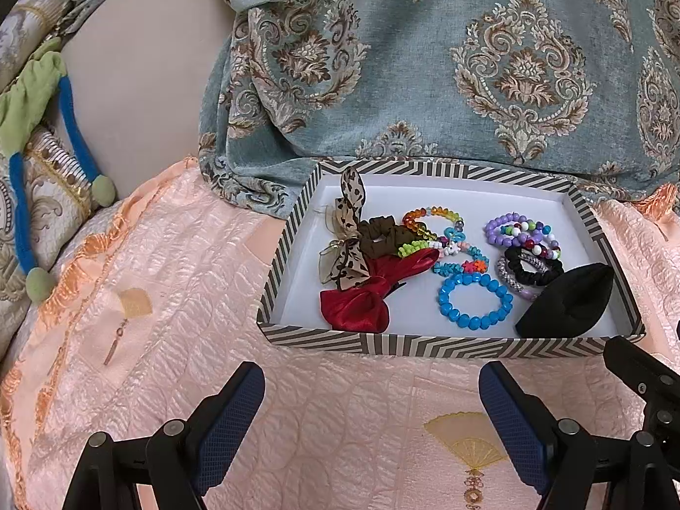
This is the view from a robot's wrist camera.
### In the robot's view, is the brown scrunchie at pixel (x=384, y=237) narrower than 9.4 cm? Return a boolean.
True

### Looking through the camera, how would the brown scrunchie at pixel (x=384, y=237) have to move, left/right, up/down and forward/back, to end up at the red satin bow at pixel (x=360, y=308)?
Left 2.1 cm, down 6.3 cm and back 5.1 cm

